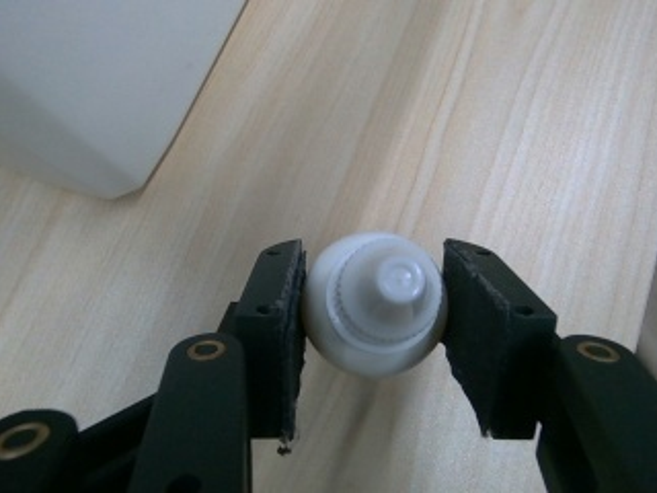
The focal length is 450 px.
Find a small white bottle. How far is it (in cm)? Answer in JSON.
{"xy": [374, 294], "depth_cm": 8.1}
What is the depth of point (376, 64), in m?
0.158
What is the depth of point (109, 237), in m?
0.144
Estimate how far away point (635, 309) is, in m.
0.141
